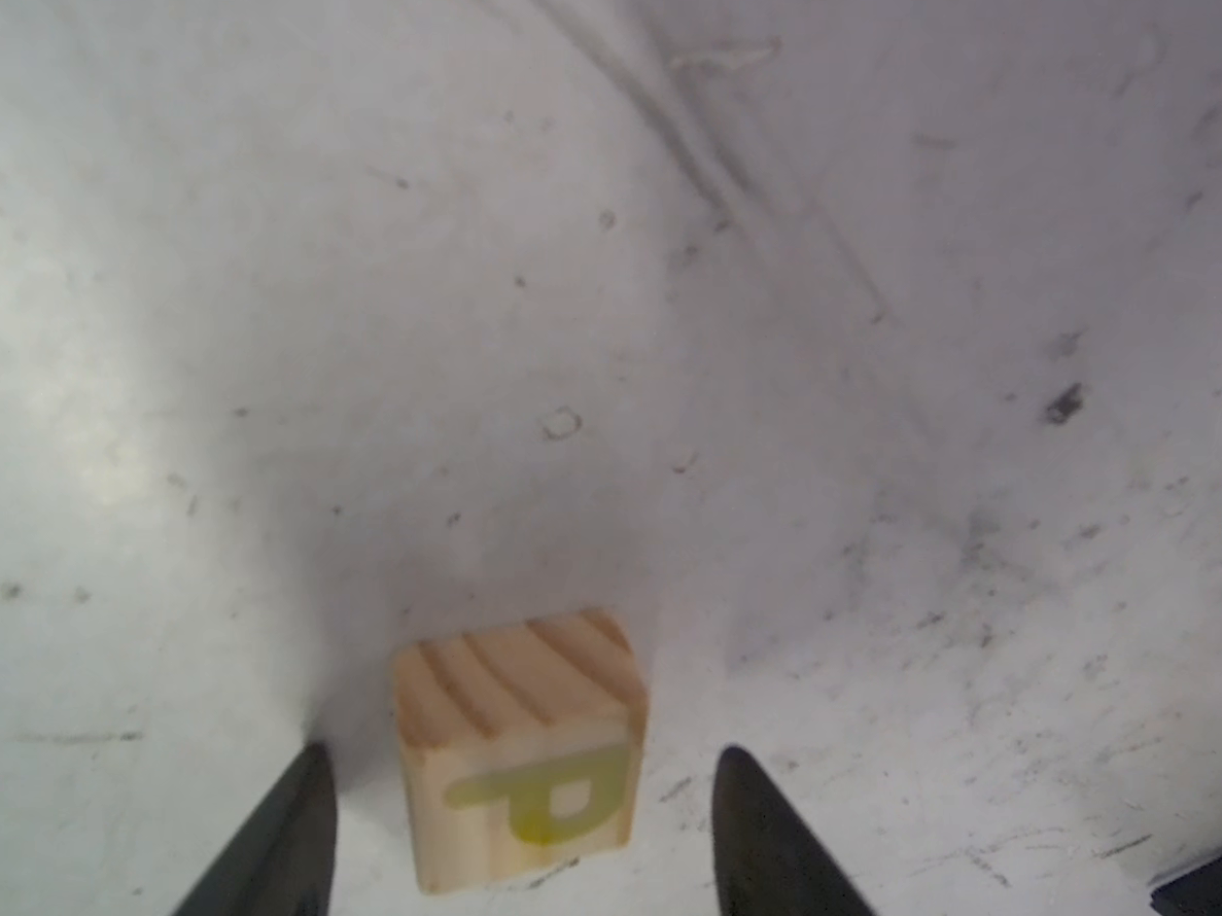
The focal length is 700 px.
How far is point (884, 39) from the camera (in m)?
0.064
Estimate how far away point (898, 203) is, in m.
0.073
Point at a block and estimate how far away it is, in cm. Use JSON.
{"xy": [523, 706], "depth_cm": 8.0}
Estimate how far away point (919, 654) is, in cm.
11.9
